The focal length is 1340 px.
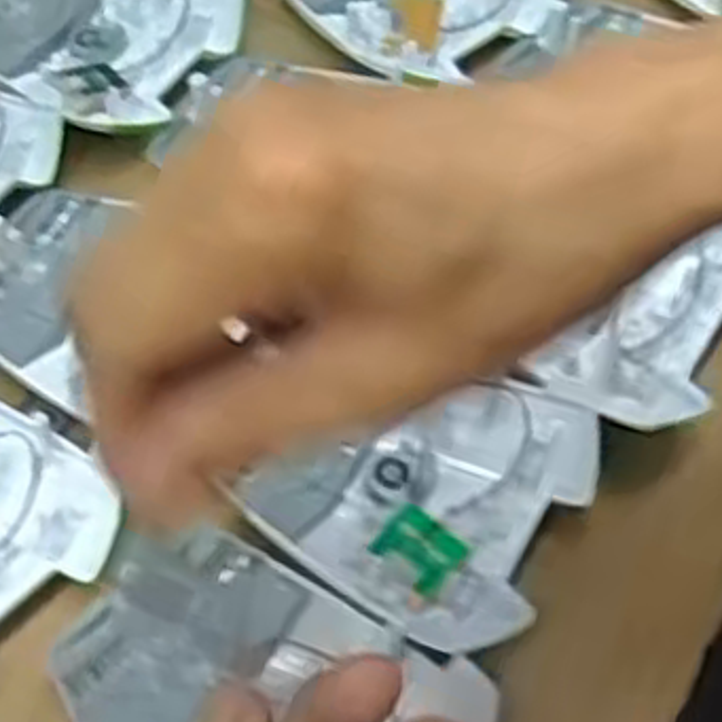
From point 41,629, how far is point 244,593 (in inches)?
2.41

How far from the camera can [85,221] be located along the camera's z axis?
480mm

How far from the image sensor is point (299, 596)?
0.406 metres

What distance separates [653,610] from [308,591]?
0.109 metres

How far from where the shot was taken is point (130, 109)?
50.6 cm

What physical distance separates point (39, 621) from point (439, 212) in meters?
0.206

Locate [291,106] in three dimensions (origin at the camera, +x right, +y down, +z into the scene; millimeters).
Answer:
(-14, -50, 260)

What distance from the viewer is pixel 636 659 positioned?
42.5cm

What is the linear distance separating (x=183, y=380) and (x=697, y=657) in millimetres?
223

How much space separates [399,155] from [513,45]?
30.7 cm

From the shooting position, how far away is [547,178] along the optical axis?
265mm

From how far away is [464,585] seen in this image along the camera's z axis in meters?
0.414

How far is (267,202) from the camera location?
0.805 ft

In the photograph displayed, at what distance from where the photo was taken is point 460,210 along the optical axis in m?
0.257

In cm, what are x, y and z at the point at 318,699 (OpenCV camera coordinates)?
(-1.0, 7.7, 31.5)

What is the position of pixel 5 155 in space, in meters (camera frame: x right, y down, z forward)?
(-0.135, -0.078, 0.492)

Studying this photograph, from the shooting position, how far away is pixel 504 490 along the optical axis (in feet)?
1.421

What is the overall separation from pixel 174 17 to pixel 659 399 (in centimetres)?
24.5
